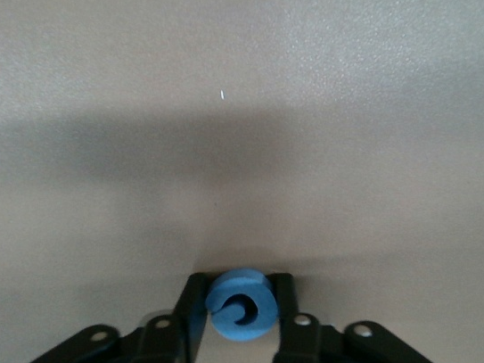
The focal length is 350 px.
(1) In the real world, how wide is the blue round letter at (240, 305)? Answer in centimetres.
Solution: 2.9 centimetres
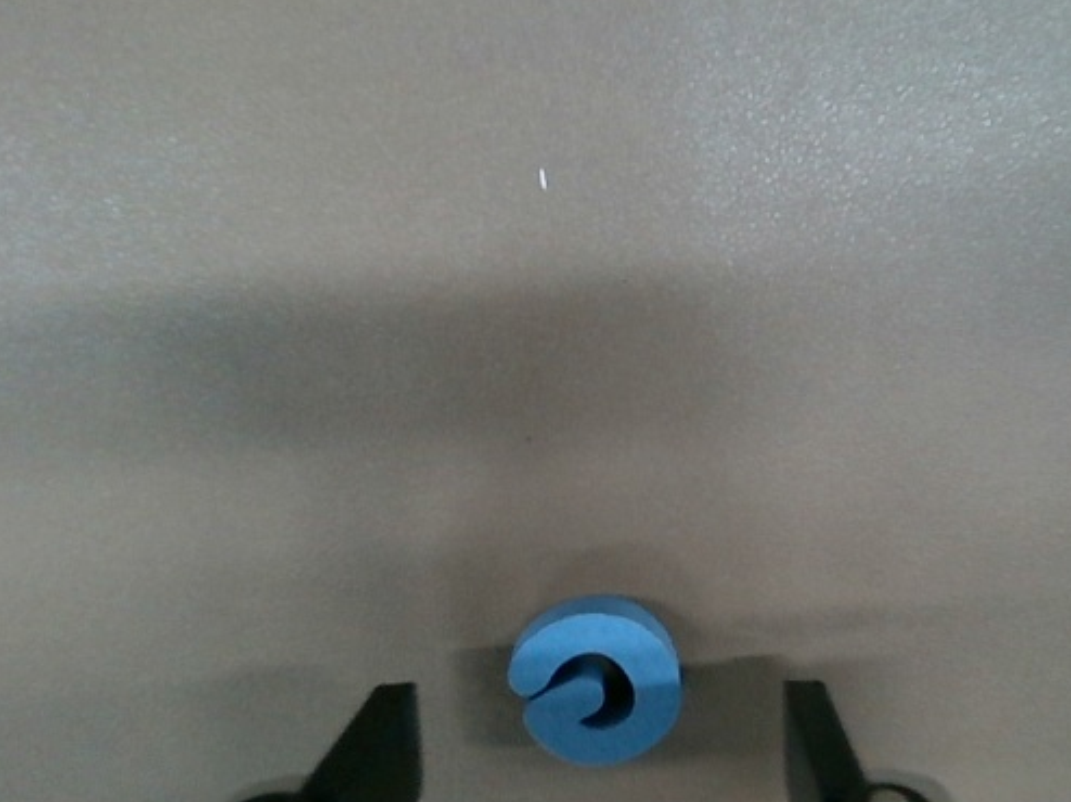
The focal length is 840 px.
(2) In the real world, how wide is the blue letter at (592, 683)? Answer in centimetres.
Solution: 3.1 centimetres
